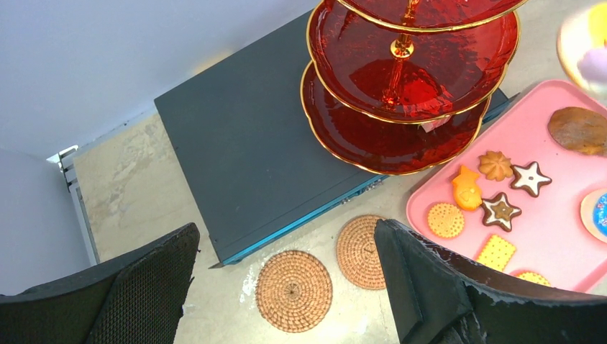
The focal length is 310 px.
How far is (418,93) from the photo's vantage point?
0.953ft

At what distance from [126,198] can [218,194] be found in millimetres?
186

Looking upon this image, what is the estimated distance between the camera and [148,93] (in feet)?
1.791

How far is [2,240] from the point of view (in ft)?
1.391

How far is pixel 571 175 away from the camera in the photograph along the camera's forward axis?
403 millimetres

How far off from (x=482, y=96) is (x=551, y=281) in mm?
277

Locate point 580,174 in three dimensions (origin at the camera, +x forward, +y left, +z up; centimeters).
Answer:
(40.2, -36.9, -0.3)

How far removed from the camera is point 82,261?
0.507 meters

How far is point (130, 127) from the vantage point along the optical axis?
54.5 cm

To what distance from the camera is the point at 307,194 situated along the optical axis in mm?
415

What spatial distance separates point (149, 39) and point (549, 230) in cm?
61.8

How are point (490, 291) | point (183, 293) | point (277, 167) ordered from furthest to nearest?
point (277, 167), point (183, 293), point (490, 291)

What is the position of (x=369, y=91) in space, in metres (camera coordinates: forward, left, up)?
(0.294, -0.063, 0.077)

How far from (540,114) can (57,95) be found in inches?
28.06

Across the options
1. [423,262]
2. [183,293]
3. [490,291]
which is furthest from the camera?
[183,293]

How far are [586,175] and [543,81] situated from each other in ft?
0.466

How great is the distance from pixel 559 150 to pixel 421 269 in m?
0.453

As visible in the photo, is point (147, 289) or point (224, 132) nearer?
point (147, 289)

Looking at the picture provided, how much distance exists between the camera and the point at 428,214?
1.356 ft

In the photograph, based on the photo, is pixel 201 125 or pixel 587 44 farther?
pixel 201 125

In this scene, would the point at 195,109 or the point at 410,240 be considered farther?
the point at 195,109

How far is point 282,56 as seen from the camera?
47.8 centimetres

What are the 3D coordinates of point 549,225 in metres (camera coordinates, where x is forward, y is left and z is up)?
(0.392, -0.319, -0.070)
